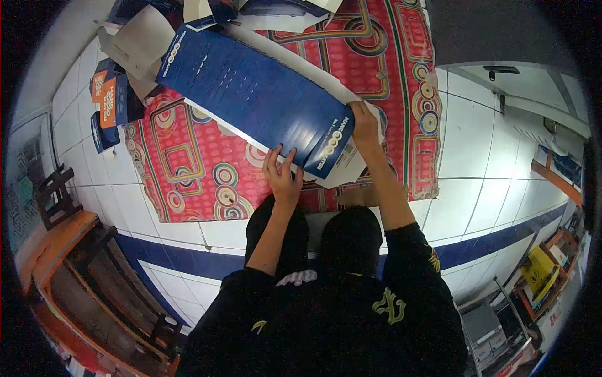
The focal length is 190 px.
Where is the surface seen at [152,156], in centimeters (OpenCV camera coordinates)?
(-55.8, -11.7, 55.8)

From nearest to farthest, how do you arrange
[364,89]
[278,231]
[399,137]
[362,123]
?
[362,123]
[278,231]
[364,89]
[399,137]

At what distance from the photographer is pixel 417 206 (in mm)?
631

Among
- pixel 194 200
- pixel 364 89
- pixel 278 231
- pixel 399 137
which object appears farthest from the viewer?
pixel 194 200

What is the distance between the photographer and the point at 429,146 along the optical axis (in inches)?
20.11

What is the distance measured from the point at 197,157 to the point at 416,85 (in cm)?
71.6

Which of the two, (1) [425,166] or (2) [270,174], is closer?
(2) [270,174]

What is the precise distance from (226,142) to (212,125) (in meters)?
0.07

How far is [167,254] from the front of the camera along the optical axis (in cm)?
77.1

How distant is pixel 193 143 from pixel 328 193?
46.2cm

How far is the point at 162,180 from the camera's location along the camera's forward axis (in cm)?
59.8

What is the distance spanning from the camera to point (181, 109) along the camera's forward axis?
1.616 feet

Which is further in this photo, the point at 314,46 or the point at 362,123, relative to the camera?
the point at 314,46

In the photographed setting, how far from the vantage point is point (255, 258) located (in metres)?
0.39

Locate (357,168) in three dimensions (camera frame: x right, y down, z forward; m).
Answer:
(0.163, -0.055, 0.554)

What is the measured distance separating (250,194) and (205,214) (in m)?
0.20

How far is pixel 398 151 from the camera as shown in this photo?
1.764ft

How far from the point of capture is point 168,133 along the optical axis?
1.723 feet

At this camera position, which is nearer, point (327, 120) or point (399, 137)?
point (327, 120)

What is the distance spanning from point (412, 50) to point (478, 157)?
0.48 meters

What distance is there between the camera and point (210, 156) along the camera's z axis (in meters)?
0.56

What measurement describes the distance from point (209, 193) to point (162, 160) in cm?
23.0

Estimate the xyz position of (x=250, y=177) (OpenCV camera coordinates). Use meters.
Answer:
(-0.161, -0.029, 0.584)
